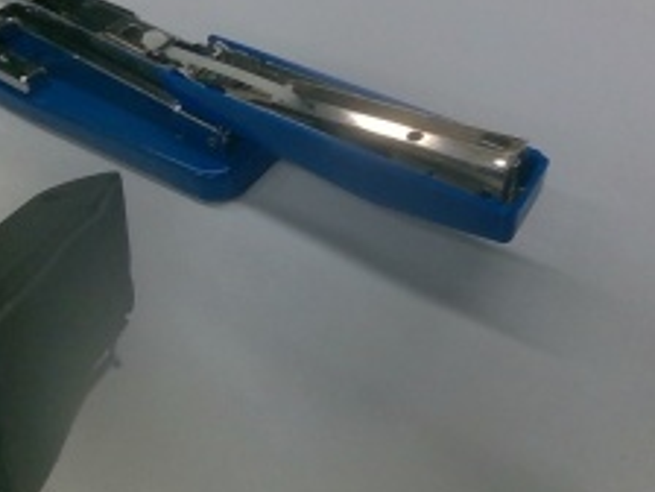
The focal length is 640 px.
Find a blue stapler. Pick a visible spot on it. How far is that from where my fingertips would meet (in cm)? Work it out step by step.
Where the fingertips would meet: pixel (400, 194), depth ≈ 11.2 cm
Blue stapler: pixel (197, 109), depth ≈ 19.1 cm
Ahead = object depth − fingertip depth = 19.1 − 11.2 = 7.9 cm
Right of the fingertips ≈ -5.5 cm
Down from the fingertips ≈ -2.1 cm
Total distance = √(ahead² + right² + down²) = √(7.9² + (-5.5)² + (-2.1)²) = 9.9 cm
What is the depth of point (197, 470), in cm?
13.7
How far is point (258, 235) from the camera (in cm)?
18.4
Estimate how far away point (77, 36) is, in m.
0.214
